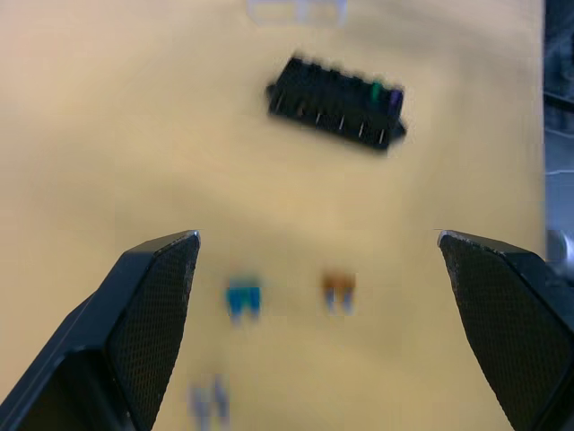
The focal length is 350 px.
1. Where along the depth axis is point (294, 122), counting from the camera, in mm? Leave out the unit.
263
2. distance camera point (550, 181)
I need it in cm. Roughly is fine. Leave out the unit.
27
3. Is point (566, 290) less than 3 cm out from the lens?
no
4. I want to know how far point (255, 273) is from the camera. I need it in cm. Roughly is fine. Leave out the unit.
20
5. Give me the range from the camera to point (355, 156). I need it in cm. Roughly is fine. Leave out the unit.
26
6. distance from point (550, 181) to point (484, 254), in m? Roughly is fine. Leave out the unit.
0.25
